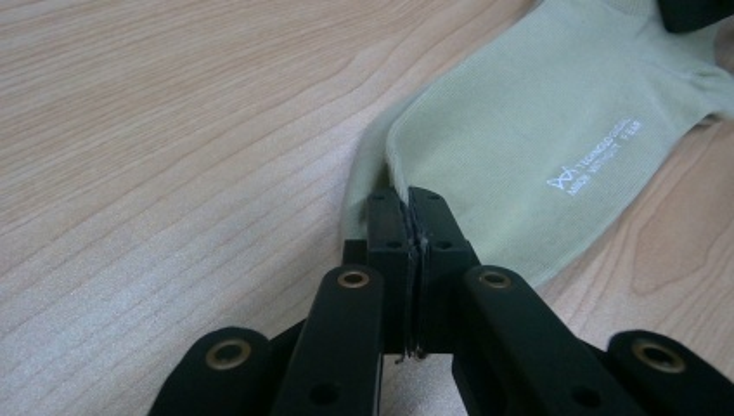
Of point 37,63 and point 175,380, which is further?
point 37,63

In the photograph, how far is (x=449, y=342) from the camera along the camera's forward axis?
0.258 ft

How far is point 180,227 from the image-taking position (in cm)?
10.9

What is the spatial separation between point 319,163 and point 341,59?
5.0cm

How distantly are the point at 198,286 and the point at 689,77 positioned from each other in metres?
0.21

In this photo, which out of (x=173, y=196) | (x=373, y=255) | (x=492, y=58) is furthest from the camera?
(x=492, y=58)

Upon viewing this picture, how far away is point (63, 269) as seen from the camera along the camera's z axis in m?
0.10

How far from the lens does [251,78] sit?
0.14 m

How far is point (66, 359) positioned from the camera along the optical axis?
3.55 inches

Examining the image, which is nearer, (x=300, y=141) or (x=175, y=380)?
(x=175, y=380)

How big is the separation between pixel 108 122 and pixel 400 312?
0.11m

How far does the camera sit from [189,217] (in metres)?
0.11

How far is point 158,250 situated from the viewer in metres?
0.10

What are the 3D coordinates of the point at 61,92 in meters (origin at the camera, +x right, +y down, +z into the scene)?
(-0.101, -0.038, 0.123)

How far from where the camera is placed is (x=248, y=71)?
0.14 m

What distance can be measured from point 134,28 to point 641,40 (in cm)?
21.3

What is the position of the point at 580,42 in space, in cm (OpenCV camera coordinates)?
(9.3, -7.2, 16.2)

